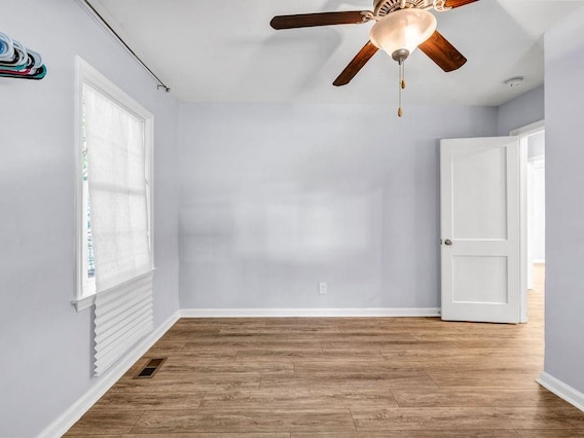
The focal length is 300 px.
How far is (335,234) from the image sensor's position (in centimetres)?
358

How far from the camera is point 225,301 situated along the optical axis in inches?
141

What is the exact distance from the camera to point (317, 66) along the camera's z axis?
267 cm

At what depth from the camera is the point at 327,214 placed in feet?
11.7

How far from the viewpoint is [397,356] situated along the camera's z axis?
257 cm

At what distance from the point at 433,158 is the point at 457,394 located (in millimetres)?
2563

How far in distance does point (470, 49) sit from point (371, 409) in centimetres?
280

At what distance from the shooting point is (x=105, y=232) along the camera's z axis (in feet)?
6.80

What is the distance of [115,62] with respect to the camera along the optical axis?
2.25 meters

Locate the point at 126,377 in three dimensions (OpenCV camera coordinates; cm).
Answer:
(-124, 120, 224)

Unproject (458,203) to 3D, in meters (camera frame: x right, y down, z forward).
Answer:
(1.91, -0.18, 3.40)

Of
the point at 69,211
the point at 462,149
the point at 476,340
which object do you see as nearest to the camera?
the point at 69,211

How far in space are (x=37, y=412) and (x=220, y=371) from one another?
111 centimetres

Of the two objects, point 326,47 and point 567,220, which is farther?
point 326,47

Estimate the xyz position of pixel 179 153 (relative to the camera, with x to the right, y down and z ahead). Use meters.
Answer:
(-1.34, -0.78, 3.54)

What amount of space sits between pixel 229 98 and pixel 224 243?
1.69m

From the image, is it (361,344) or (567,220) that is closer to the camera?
(567,220)

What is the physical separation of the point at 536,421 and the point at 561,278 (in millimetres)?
917

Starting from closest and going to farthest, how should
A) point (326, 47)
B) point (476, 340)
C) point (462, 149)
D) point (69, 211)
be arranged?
point (69, 211) → point (326, 47) → point (476, 340) → point (462, 149)

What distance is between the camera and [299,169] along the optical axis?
11.7 ft

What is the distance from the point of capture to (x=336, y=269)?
11.8 ft

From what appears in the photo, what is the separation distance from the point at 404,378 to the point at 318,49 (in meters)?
2.65

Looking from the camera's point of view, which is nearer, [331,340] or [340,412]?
[340,412]
